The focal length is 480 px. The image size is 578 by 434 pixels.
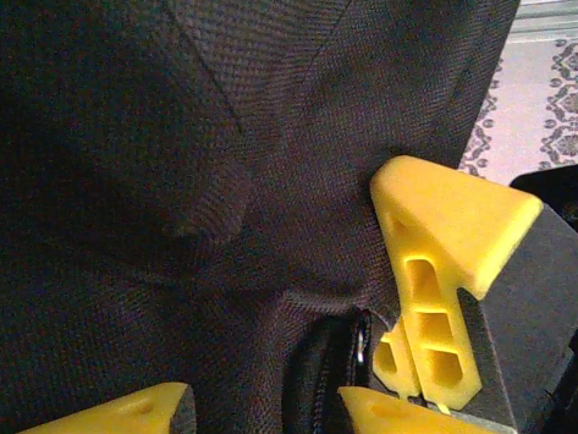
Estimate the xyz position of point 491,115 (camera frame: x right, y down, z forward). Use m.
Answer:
(0.289, -0.144, 0.708)

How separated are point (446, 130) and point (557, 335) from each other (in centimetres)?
6.0

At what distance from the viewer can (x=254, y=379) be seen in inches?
3.71

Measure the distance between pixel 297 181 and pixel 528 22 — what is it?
2.391 ft

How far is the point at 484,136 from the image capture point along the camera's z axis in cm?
70.5

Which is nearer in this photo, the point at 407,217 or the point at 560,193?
the point at 407,217

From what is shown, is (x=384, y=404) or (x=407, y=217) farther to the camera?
(x=407, y=217)

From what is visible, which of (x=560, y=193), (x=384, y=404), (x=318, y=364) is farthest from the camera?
(x=560, y=193)

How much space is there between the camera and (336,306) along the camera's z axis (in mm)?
112

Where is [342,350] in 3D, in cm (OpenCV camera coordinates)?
(1.2, 3.1, 11.1)

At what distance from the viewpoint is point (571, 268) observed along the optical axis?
0.12m

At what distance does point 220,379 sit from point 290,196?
4.3 centimetres

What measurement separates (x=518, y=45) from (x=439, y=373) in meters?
0.72

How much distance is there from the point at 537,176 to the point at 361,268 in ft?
0.40

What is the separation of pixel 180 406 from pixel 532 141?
2.312 feet

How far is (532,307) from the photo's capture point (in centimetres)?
11.5

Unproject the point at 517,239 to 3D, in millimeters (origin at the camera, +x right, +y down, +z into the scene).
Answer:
(53, 5, 115)

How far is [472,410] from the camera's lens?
11.7 cm

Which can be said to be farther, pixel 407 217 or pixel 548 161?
pixel 548 161

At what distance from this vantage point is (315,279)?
4.31 inches

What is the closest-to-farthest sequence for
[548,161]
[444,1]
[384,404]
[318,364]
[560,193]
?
[384,404] < [318,364] < [444,1] < [560,193] < [548,161]

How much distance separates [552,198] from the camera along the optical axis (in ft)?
0.63

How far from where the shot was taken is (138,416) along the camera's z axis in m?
0.07
